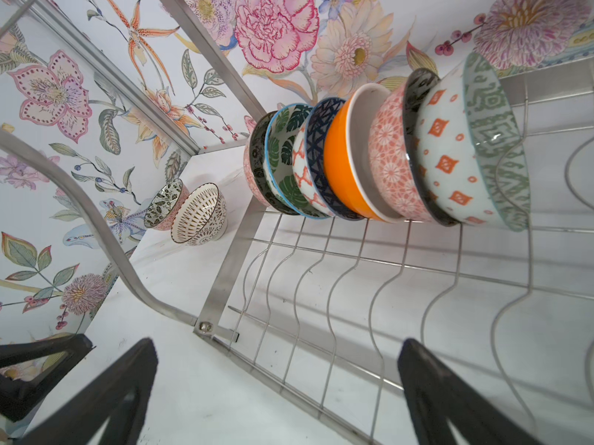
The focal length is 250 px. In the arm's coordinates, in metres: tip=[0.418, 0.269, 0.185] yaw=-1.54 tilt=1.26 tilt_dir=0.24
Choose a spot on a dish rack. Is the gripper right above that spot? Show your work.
Dish rack: at (565, 300)
Where the gripper would land: (388, 402)
Gap right in the picture ≈ 0.137 m
Gap up in the picture ≈ 0.045 m
Picture right, in the arm's axes = (cos(yaw), sin(yaw)) = (cos(-1.54), sin(-1.54)) = (0.031, -1.000)
Picture up, in the arm's axes = (-sin(yaw), cos(yaw)) = (1.000, 0.031)
Move = gap right × picture right + gap up × picture up = 0.137 × (0.031, -1.000) + 0.045 × (1.000, 0.031) = (0.049, -0.136) m
Target = tip + move = (0.418, 0.269) + (0.049, -0.136) = (0.467, 0.133) m
Distance to move = √(0.049² + (-0.136)²) = 0.145 m
Lined up (within 0.02 m)? 0.145 ≥ 0.02, so no
